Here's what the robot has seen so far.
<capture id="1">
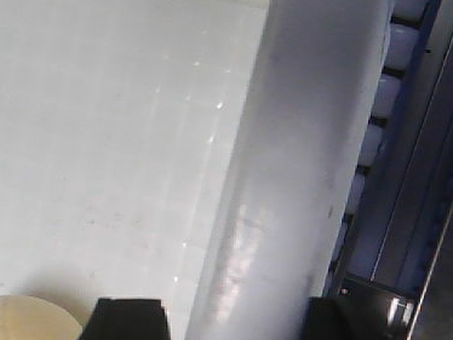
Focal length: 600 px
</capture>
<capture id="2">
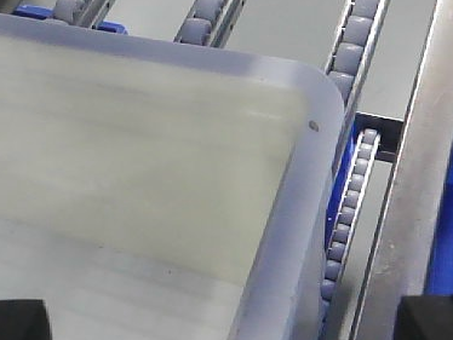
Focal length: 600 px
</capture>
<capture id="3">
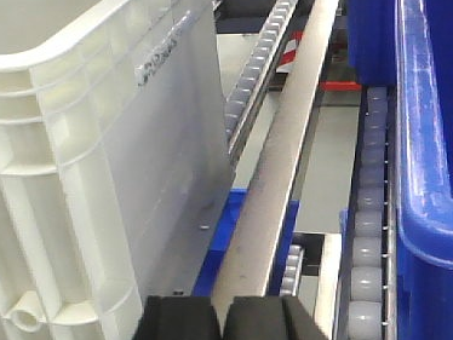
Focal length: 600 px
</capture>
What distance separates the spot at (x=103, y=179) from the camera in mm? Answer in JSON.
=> {"result_mm": 295}
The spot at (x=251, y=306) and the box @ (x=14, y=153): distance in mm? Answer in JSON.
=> {"result_mm": 186}
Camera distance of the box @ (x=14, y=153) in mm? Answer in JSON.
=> {"result_mm": 263}
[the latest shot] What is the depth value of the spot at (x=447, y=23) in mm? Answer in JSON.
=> {"result_mm": 622}
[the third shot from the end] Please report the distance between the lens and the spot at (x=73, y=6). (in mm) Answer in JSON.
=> {"result_mm": 325}
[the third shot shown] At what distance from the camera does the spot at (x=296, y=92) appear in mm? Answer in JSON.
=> {"result_mm": 662}
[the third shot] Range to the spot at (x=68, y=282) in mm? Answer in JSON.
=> {"result_mm": 306}
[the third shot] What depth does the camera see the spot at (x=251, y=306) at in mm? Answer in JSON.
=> {"result_mm": 107}
